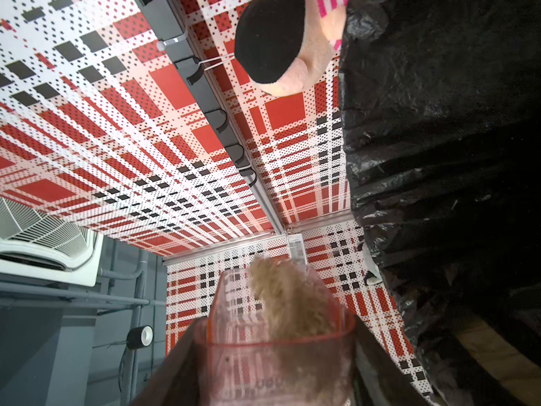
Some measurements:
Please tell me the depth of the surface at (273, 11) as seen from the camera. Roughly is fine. 0.23 m
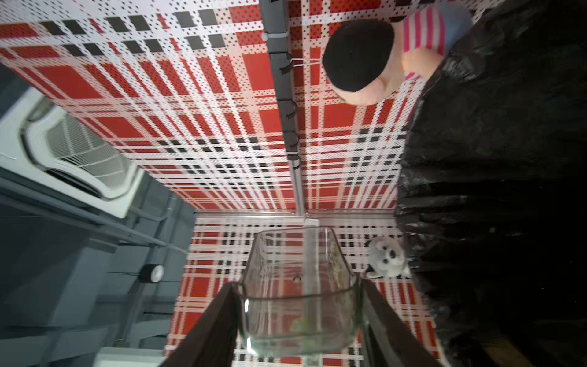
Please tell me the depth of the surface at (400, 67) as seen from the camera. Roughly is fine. 0.26 m
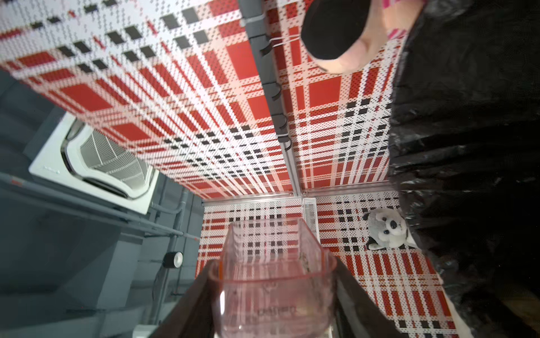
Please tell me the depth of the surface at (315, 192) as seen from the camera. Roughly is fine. 0.90 m
